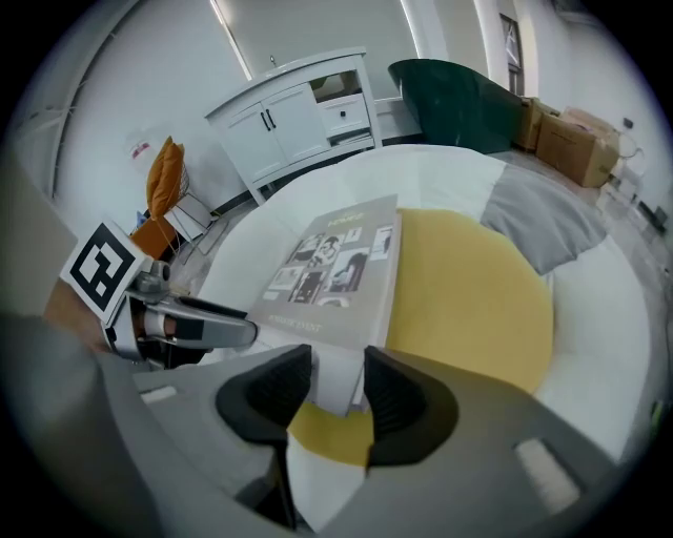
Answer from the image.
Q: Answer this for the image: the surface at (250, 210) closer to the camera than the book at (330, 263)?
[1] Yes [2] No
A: [2]
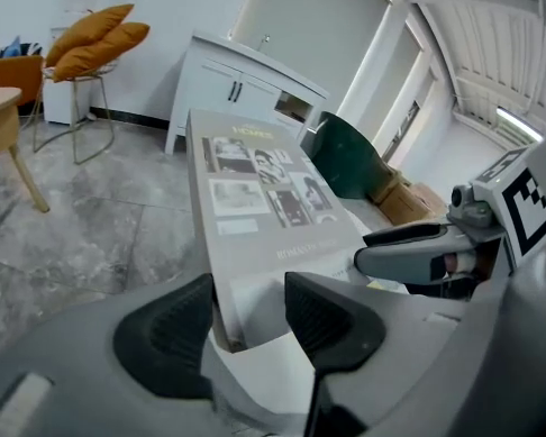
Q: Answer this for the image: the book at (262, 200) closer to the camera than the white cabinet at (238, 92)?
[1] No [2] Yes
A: [2]
